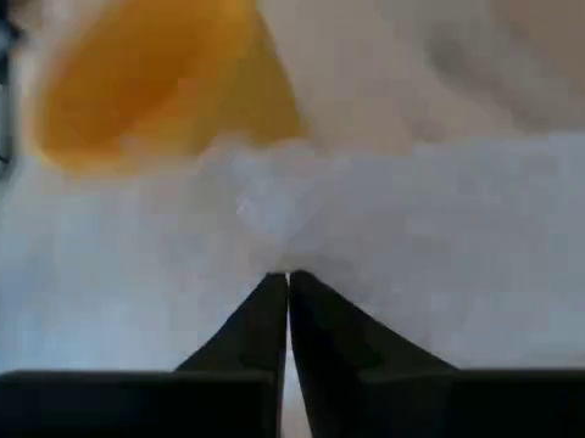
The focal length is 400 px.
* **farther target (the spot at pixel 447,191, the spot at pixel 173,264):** The spot at pixel 173,264
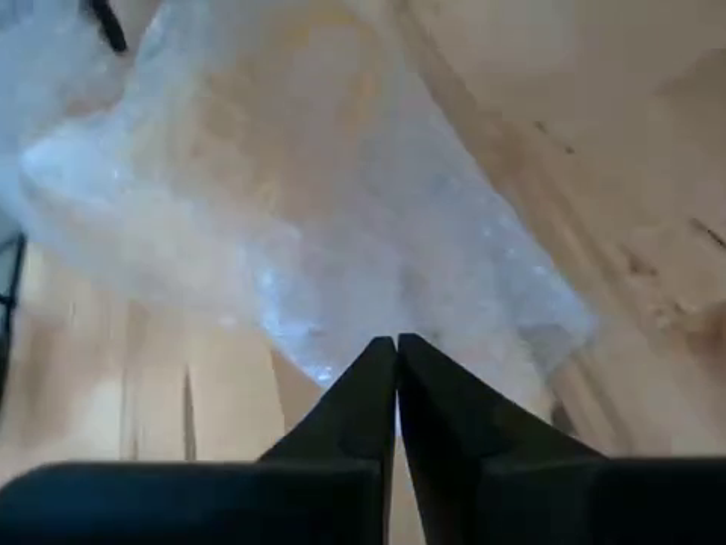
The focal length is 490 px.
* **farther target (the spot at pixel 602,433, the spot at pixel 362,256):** The spot at pixel 362,256
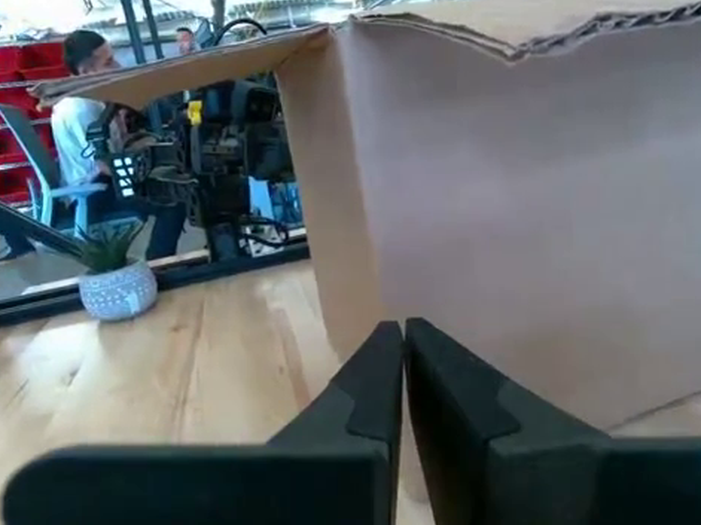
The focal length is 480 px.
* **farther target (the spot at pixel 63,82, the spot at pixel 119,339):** The spot at pixel 119,339
